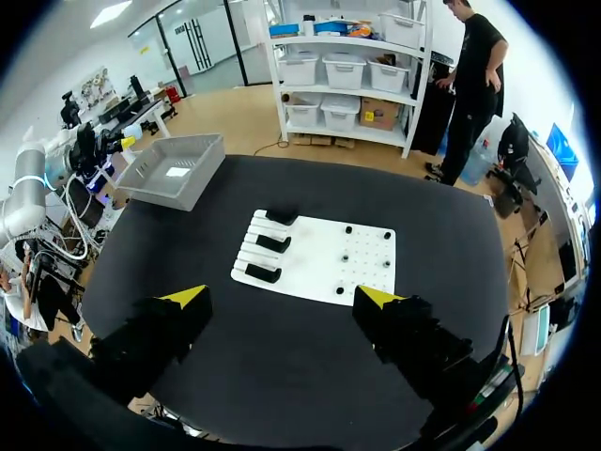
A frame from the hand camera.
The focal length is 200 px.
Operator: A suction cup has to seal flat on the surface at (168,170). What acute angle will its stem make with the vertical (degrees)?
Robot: 3 deg
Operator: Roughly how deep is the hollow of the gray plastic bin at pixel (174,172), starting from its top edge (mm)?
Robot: 78 mm
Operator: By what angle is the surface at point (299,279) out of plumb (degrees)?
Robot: 89 deg
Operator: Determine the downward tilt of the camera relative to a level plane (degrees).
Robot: 58 deg
